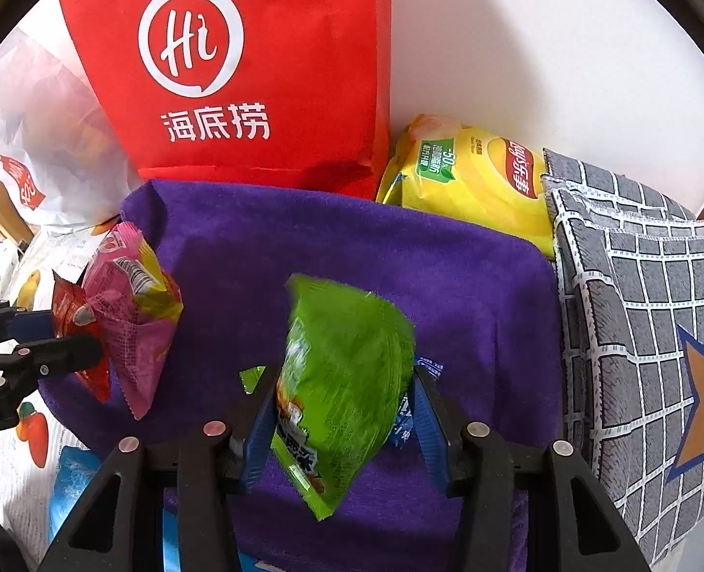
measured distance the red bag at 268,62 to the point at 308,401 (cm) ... 16
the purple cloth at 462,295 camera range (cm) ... 18
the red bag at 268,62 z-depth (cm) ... 12
